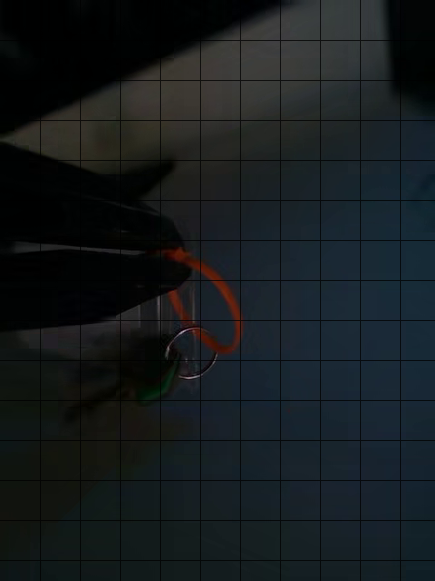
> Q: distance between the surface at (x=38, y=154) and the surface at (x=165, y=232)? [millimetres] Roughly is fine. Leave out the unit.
30
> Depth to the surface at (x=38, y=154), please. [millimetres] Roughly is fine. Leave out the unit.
58
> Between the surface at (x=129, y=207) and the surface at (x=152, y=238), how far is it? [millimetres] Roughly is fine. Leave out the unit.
9
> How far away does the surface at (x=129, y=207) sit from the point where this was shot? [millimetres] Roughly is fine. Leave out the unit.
71
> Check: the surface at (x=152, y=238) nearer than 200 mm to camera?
yes
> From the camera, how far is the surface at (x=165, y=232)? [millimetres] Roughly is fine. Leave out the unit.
80
